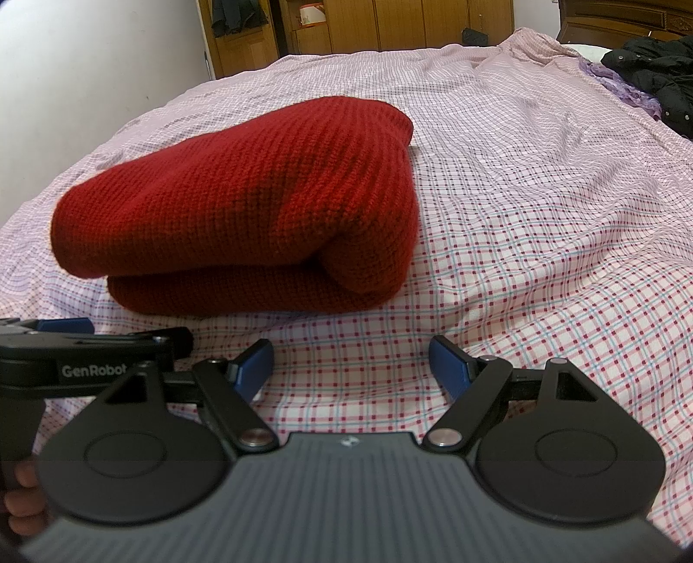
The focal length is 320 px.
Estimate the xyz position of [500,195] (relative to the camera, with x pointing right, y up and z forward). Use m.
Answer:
(0.104, 0.051, 0.203)

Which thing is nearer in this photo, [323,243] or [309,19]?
[323,243]

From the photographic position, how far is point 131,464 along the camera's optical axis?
41 millimetres

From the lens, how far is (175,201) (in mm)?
129

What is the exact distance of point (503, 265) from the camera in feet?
0.516

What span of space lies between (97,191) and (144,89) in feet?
8.977

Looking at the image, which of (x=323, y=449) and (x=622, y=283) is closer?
(x=323, y=449)

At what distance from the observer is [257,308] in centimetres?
14.8

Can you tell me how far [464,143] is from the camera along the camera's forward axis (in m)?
0.297

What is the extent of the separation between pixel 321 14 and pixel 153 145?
8.432 ft

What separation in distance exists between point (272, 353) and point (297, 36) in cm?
308.1

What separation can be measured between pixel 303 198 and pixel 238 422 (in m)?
0.084

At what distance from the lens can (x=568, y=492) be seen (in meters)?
0.035

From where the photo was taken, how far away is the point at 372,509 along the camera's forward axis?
40 millimetres

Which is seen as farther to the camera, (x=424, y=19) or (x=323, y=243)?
(x=424, y=19)

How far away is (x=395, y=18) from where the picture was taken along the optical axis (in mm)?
2028

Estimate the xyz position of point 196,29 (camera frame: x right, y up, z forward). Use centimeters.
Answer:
(-160.5, 249.2, 237.4)
